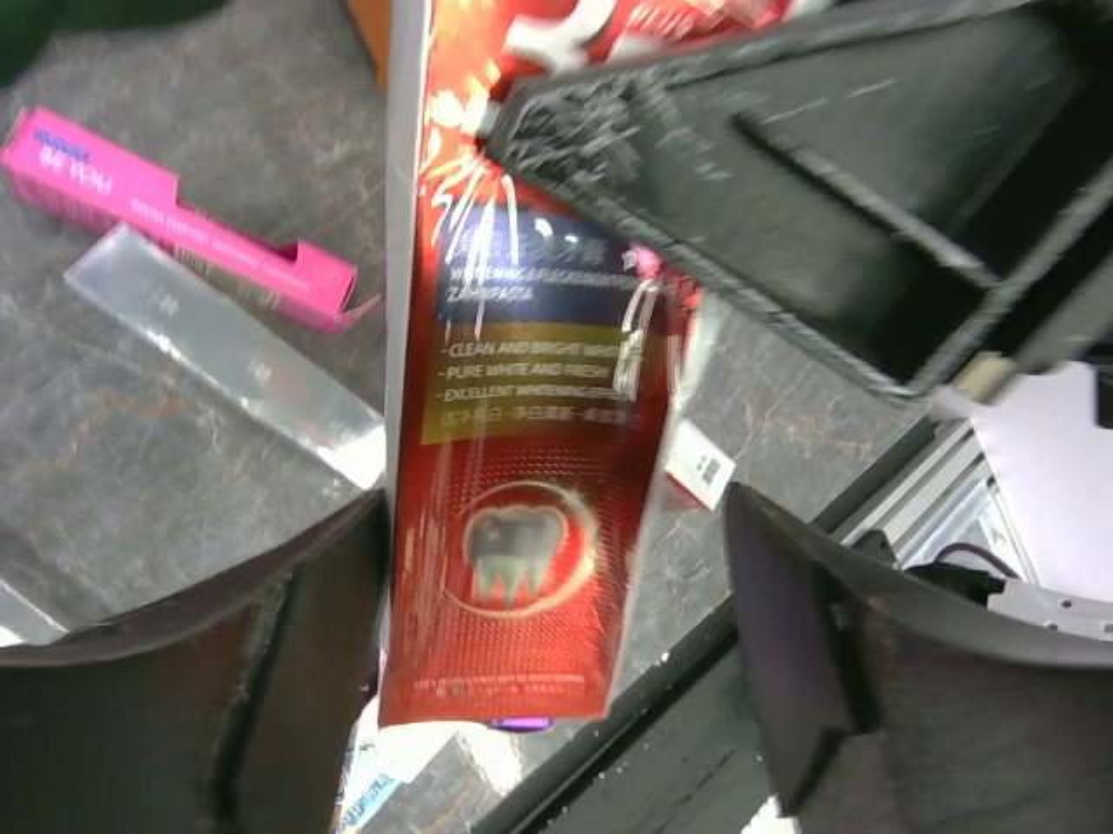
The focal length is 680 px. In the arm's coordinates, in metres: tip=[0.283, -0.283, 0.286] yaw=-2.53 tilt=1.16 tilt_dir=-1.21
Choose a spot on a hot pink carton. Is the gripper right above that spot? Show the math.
Hot pink carton: pixel (82, 178)
Going straight down, the gripper lands at: (558, 504)
Gap right in the picture ~ -0.128 m
Gap up in the picture ~ 0.166 m
Picture right, in the arm's axes = (cos(yaw), sin(yaw)) = (cos(-2.53), sin(-2.53)) = (-0.819, -0.574)
Picture up, in the arm's axes = (-sin(yaw), cos(yaw)) = (0.574, -0.819)
Move = gap right * picture right + gap up * picture up = -0.128 * (-0.819, -0.574) + 0.166 * (0.574, -0.819) = (0.200, -0.062) m
Goal = tip + move = (0.283, -0.283) + (0.200, -0.062) = (0.483, -0.345) m
Distance to move = sqrt(0.200**2 + (-0.062)**2) = 0.209 m
Lined up (within 0.02 m)? 0.209 >= 0.02, so no
